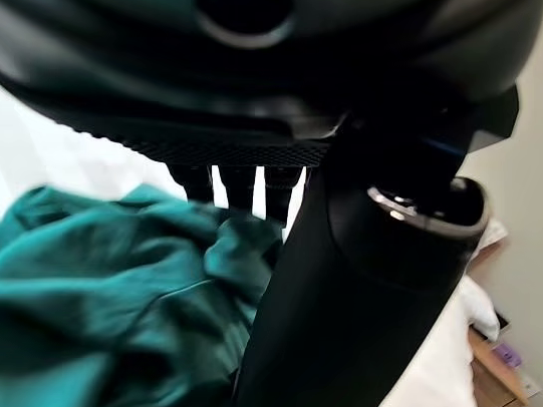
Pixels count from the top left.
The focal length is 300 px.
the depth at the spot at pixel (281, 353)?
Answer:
approx. 6.9 cm
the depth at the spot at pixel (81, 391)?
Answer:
approx. 9.0 cm
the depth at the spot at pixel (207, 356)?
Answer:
approx. 10.6 cm
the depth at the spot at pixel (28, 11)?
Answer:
approx. 4.6 cm
